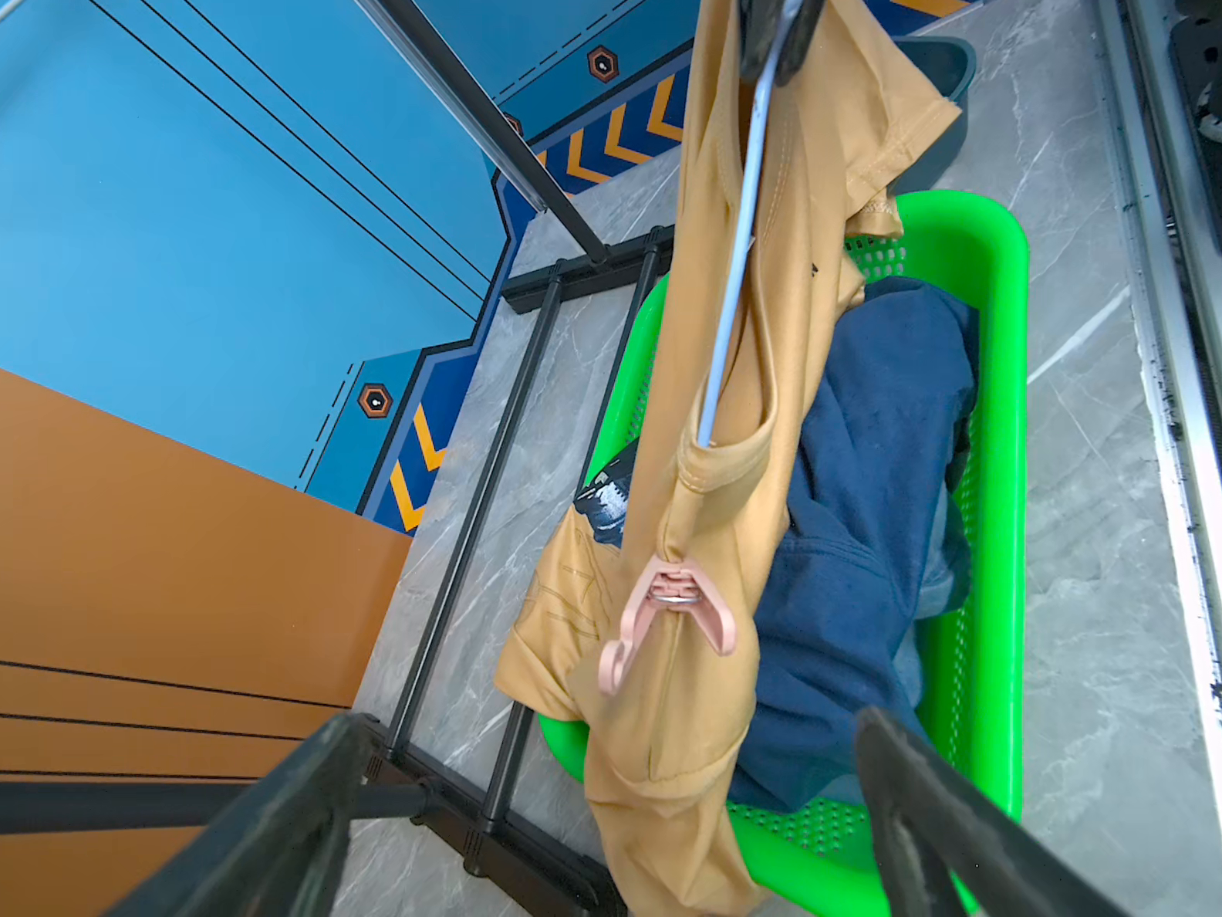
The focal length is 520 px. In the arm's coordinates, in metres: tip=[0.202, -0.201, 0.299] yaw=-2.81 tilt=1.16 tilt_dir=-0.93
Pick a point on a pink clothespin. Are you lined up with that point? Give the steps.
Pink clothespin: at (673, 587)
Going straight down, the gripper lands at: (914, 792)
Gap right in the picture ≈ -0.018 m
Gap up in the picture ≈ 0.049 m
Picture right, in the arm's axes = (cos(yaw), sin(yaw)) = (cos(-2.81), sin(-2.81)) = (-0.946, -0.326)
Picture up, in the arm's axes = (-sin(yaw), cos(yaw)) = (0.326, -0.946)
Move = gap right × picture right + gap up × picture up = -0.018 × (-0.946, -0.326) + 0.049 × (0.326, -0.946) = (0.033, -0.040) m
New position = tip + move = (0.202, -0.201) + (0.033, -0.040) = (0.235, -0.241) m
Length of the move = √(0.033² + (-0.040)²) = 0.052 m
Lined up (within 0.02 m)? 0.052 ≥ 0.02, so no
